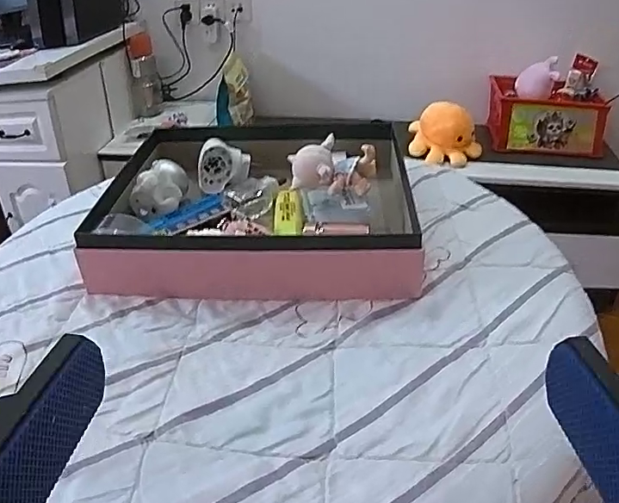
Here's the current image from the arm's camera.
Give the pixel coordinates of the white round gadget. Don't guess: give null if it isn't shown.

(218, 164)

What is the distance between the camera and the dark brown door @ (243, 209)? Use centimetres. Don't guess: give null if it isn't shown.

null

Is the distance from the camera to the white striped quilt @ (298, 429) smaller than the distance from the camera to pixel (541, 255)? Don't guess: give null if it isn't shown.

Yes

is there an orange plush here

Yes

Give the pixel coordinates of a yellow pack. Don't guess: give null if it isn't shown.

(289, 211)

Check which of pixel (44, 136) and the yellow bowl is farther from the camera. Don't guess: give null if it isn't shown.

null

